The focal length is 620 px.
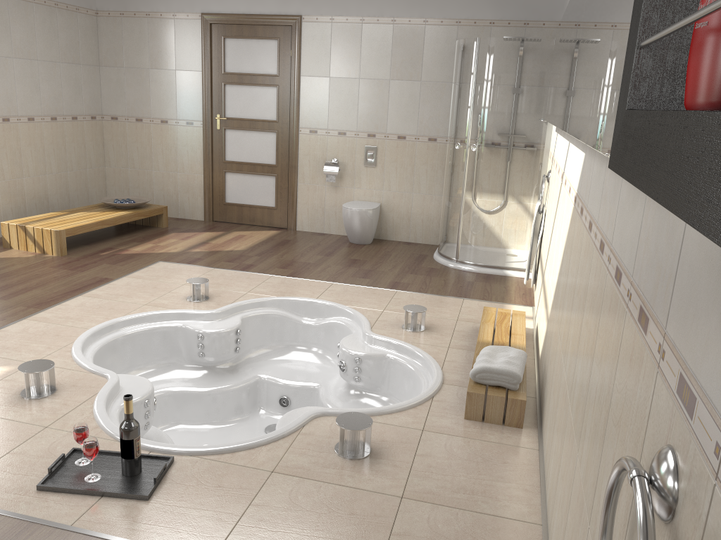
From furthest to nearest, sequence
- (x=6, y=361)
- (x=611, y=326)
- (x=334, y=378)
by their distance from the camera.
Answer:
1. (x=334, y=378)
2. (x=6, y=361)
3. (x=611, y=326)

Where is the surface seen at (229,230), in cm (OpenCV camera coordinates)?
(-136, -41, 646)

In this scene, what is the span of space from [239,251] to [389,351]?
2408 mm

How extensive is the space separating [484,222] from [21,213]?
4.28 m

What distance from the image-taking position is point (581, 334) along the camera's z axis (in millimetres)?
1857

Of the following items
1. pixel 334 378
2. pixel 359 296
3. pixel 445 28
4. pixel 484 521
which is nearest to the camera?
pixel 484 521

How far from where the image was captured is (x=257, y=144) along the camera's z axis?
6.53 meters

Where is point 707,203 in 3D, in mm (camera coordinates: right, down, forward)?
(198, -38, 357)

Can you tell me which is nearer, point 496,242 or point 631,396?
point 631,396

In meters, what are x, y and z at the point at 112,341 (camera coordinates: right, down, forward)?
(-1.46, 0.42, 3.67)

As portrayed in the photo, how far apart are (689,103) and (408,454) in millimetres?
2183

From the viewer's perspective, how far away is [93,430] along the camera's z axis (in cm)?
258

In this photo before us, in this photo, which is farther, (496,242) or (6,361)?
(496,242)

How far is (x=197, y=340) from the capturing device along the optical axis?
389 centimetres

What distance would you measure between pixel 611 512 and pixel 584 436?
0.60 meters

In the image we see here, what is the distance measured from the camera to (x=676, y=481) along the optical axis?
79 centimetres

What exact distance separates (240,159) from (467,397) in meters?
4.54

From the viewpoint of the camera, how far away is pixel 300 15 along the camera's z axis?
19.8 ft

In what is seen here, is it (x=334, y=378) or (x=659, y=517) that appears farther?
(x=334, y=378)

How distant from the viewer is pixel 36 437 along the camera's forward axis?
2509mm

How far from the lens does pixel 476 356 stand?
126 inches

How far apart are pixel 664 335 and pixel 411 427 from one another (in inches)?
75.3

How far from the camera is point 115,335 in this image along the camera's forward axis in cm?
371
